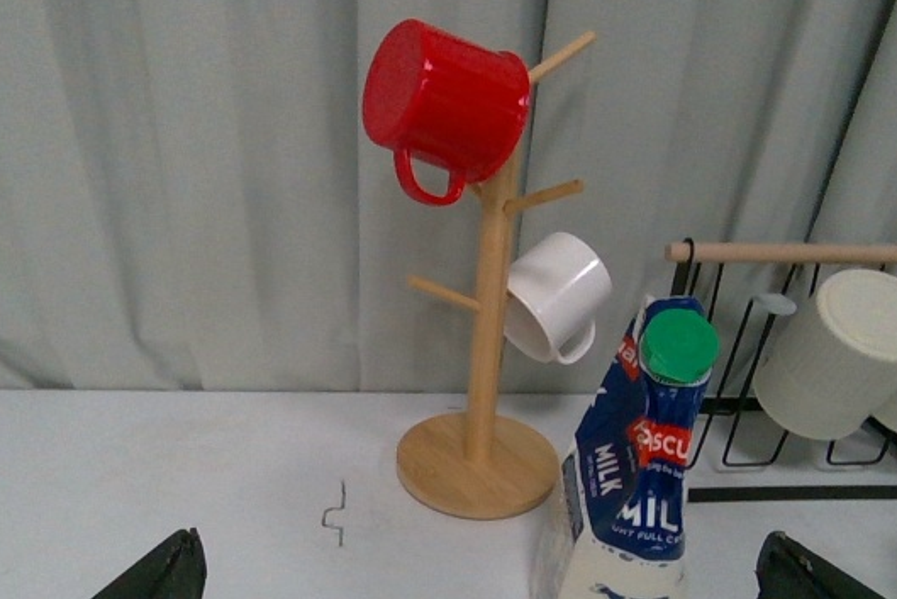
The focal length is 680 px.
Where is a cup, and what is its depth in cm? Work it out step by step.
Position in the image: (560, 282)
Opposite edges: (533, 357), (576, 236)
Span in pixels = √((576 - 533)² + (357 - 236)²) = 128 px
Real span ≈ 9.1 cm
Depth = focal length · real span / span in pixels = 680 · 9.1 / 128 = 48.3 cm
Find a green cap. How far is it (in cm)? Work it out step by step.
Position in the image: (680, 341)
Opposite edges: (641, 346), (718, 346)
Span in pixels = 718 - 641 = 77 px
Real span ≈ 3.0 cm
Depth = focal length · real span / span in pixels = 680 · 3.0 / 77 = 26.5 cm
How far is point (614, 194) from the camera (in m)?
0.50
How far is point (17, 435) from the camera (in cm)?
56.6
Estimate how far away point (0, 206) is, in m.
0.50
